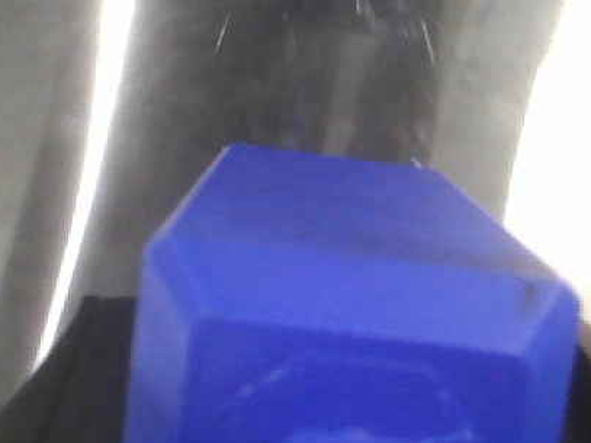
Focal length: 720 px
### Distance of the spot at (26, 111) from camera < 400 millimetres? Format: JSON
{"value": true}

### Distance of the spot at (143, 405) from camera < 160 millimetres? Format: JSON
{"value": true}

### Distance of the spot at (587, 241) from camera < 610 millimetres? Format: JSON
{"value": true}

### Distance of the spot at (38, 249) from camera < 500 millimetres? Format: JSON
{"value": true}

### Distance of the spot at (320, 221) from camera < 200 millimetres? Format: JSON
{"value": true}

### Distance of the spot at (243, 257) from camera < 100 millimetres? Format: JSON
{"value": true}

